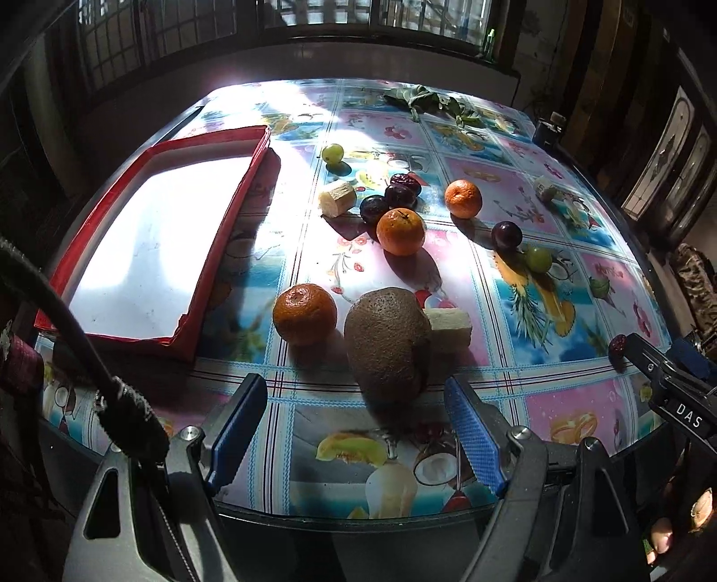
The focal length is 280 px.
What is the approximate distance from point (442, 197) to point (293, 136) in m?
0.220

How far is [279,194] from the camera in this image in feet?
0.807

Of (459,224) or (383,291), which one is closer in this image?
(383,291)

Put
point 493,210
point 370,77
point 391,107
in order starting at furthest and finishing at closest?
point 370,77, point 391,107, point 493,210

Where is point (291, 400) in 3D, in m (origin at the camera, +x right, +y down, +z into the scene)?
(-0.036, 0.054, 0.145)

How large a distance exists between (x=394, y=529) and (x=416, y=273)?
169 mm

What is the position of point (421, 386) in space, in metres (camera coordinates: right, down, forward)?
(0.032, 0.041, 0.130)

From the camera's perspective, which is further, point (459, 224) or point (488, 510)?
point (459, 224)

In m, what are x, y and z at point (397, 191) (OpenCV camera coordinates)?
(0.036, -0.096, 0.223)

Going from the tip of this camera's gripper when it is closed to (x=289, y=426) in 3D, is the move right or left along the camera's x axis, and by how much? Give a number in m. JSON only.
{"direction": "left", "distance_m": 0.036}

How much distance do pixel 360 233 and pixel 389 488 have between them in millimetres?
184

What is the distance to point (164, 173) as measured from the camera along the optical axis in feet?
0.895

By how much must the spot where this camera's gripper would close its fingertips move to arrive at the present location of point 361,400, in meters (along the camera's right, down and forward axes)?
(0.003, 0.019, 0.017)

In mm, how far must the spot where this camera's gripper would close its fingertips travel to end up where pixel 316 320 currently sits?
37

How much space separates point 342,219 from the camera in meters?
0.229

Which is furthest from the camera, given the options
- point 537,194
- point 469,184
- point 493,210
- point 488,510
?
point 537,194

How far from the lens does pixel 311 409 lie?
0.467 feet

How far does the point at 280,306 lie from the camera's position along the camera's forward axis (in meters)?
0.148

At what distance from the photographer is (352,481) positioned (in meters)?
0.121

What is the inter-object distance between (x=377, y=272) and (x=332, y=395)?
0.307ft

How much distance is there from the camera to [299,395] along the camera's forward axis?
0.147m

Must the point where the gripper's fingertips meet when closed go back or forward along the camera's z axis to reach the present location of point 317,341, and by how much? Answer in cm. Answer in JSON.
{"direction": "forward", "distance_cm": 2.3}

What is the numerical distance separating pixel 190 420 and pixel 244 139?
0.324 metres

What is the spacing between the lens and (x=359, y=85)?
0.466 metres

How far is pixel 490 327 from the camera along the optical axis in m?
0.179

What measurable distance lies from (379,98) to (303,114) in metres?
0.177

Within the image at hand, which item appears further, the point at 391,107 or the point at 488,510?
the point at 391,107
